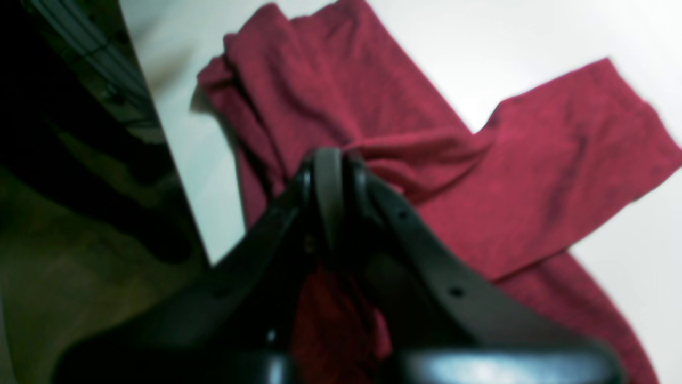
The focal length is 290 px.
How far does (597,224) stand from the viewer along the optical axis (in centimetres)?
16.8

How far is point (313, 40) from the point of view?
236mm

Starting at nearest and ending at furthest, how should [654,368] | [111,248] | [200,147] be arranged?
[654,368]
[200,147]
[111,248]

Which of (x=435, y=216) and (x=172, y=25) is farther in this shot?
(x=172, y=25)

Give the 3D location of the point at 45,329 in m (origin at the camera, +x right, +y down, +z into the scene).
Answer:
(-0.902, 0.415, 0.870)

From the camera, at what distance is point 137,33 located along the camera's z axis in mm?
263

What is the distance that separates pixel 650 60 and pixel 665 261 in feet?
0.512

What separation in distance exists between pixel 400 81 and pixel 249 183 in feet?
0.425

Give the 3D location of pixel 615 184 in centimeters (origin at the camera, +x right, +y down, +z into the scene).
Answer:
(16.7, -0.5, 17.7)

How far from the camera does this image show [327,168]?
4.05 inches

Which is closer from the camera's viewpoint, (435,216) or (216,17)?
(435,216)

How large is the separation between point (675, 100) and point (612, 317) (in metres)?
0.168

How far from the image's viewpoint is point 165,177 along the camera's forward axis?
1.007 meters

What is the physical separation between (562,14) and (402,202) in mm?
265

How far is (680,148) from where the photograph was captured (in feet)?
0.597

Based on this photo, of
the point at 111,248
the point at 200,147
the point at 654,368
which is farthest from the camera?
the point at 111,248

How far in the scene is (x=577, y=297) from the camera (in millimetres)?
154

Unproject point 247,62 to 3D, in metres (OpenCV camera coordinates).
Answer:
(-0.069, -0.094, 0.211)

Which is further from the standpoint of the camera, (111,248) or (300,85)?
(111,248)

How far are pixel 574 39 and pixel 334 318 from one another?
10.75 inches

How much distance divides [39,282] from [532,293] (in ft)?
4.418

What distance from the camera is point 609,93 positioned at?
0.200m

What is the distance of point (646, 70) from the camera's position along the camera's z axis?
0.211 meters
